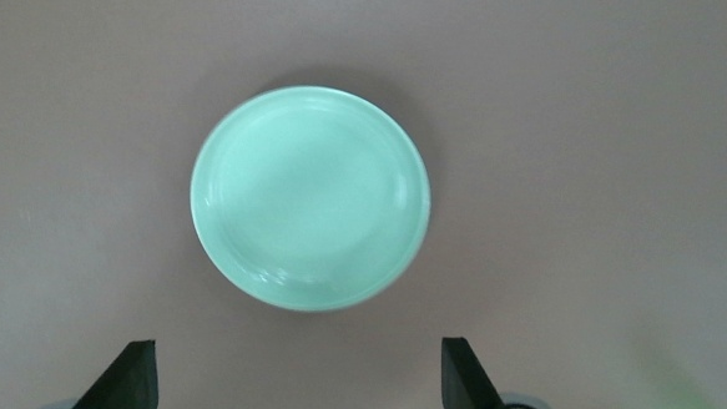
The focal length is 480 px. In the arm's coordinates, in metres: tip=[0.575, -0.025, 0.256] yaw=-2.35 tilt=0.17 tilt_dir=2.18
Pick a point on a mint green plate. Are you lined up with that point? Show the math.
Mint green plate: at (309, 195)
Spot straight below the gripper: (324, 156)
Offset right in the image ~ -0.013 m
Offset up in the image ~ -0.035 m
Image right, in the arm's axes = (cos(yaw), sin(yaw)) = (cos(-2.35), sin(-2.35)) = (-0.703, -0.711)
Image up, in the arm's axes = (-sin(yaw), cos(yaw)) = (0.711, -0.703)
Move = offset right * image right + offset up * image up = -0.013 * (-0.703, -0.711) + (-0.035) * (0.711, -0.703) = (-0.016, 0.034) m
Goal = tip + move = (0.575, -0.025) + (-0.016, 0.034) = (0.559, 0.009) m
Length of the move = sqrt((-0.016)**2 + 0.034**2) = 0.038 m
Lined up (within 0.02 m)? 0.038 >= 0.02, so no
